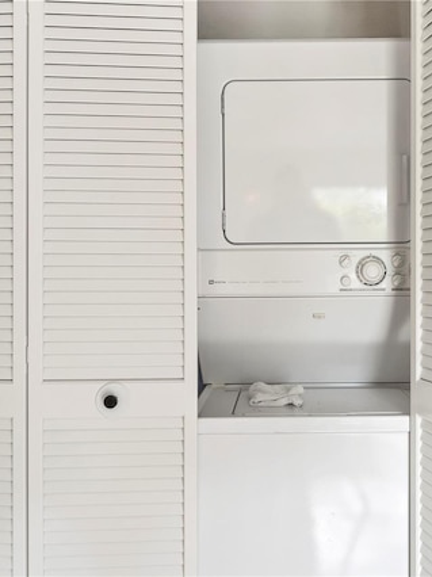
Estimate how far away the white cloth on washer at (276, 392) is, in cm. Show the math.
Opposite edges: (248, 393), (302, 396)
True size ≈ 18.7 cm
Size in pixels = √((302 − 248)² + (396 − 393)²) = 54 px
Focal length ≈ 450 px
Depth = focal length × true size ÷ size in pixels = 450 × 18.7 ÷ 54 = 155.8 cm
